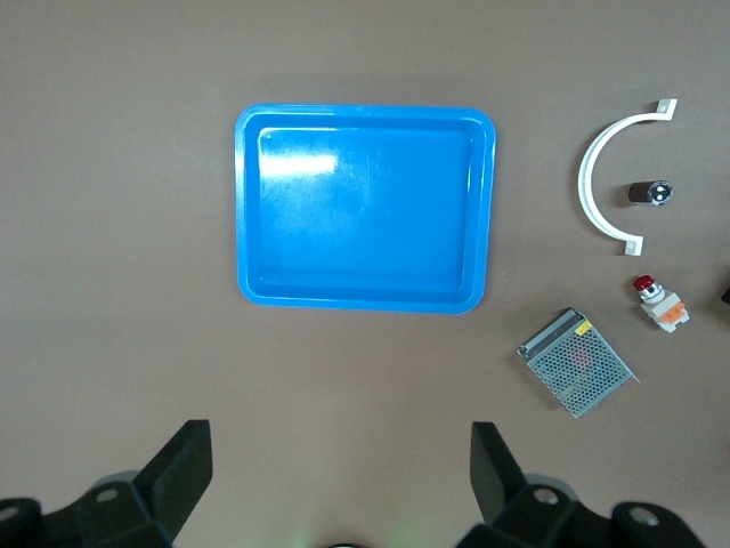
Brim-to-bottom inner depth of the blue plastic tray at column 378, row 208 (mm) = 29 mm
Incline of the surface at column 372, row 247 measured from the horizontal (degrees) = 0 deg
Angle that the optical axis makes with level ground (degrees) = 79 deg
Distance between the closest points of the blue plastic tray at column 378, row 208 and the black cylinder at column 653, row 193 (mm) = 184 mm
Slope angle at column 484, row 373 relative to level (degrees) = 0 deg
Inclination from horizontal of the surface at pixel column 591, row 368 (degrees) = 2 deg
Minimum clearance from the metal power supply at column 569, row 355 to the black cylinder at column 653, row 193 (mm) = 159 mm
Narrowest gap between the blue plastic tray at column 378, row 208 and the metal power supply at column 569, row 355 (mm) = 96 mm
